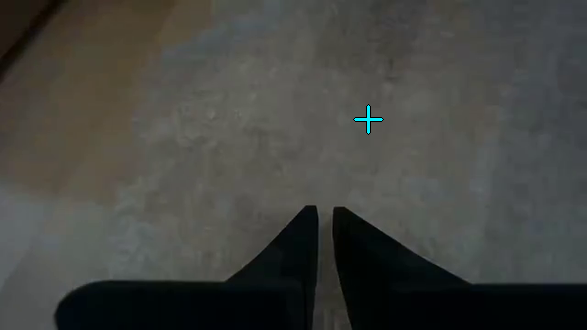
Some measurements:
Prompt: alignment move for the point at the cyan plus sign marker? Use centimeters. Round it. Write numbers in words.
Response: right by two centimetres and up by three centimetres

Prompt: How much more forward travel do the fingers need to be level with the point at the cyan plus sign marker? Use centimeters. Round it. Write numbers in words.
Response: three centimetres

